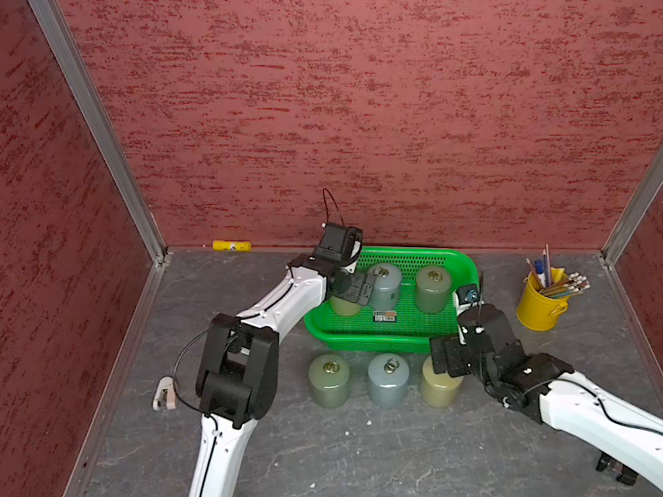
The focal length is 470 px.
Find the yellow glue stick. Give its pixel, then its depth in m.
(235, 245), 1.246 m
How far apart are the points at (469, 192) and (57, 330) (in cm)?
90.3
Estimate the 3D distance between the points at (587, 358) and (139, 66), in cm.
108.6
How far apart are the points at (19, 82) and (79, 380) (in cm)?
54.2
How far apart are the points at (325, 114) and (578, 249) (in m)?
0.754
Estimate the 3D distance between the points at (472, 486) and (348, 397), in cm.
28.7
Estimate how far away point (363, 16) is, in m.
0.824
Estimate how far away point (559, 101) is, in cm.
94.9
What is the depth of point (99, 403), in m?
1.016
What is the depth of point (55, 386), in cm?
86.8
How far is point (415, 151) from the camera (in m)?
1.038
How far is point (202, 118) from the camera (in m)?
0.982
